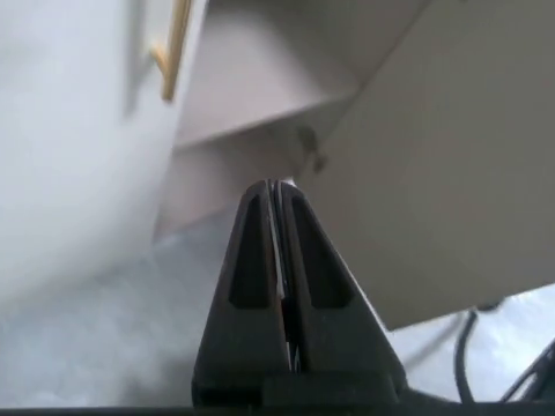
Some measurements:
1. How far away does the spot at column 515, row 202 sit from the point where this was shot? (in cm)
I'd estimate 59.0cm.
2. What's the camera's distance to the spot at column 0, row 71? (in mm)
The depth is 210mm.
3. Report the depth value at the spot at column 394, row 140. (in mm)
Its depth is about 663mm.
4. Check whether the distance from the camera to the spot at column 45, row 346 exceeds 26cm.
Yes.
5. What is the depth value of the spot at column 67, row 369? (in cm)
Its depth is about 63.1cm.
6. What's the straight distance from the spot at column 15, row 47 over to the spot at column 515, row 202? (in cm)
I'd say 64.2cm.
